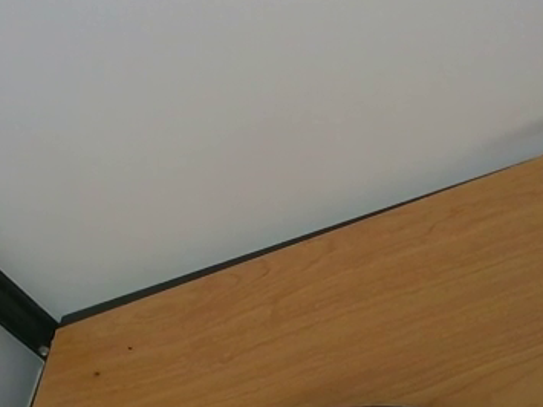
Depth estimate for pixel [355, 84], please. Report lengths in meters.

0.461 m

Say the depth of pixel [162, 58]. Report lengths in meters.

0.449 m

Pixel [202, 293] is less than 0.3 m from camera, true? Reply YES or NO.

NO

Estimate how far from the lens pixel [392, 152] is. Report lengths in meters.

0.501 m

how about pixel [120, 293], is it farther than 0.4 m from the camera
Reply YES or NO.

YES

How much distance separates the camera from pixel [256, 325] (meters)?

0.475 m

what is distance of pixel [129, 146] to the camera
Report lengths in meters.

0.499 m

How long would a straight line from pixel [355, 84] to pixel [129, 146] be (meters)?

0.189 m

